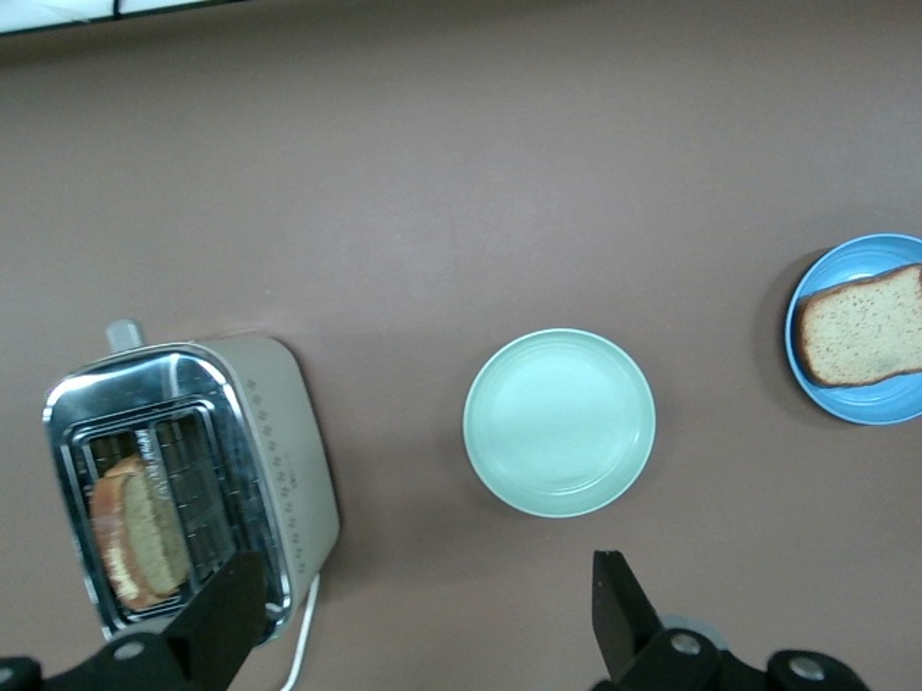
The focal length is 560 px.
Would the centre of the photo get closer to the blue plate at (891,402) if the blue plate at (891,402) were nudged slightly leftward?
Yes.
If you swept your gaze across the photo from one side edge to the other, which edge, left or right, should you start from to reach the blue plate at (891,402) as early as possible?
Right.
